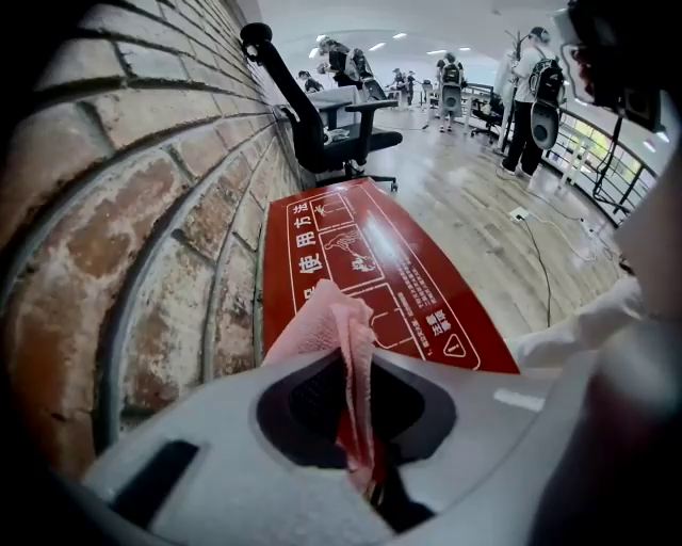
> i need the depth for point x=432, y=149
1591 mm
> Point x=477, y=179 nearer to the lens than point x=266, y=341?
no
> Find the real distance, not the image one, between point x=432, y=149 and point x=477, y=179.
836 mm
> How far is point x=230, y=250 from me, looking through this camera?
151 mm
> what is distance of point x=220, y=346 to the camera
96 mm
> Guess how far point x=473, y=179 is from the lens.
1123 mm
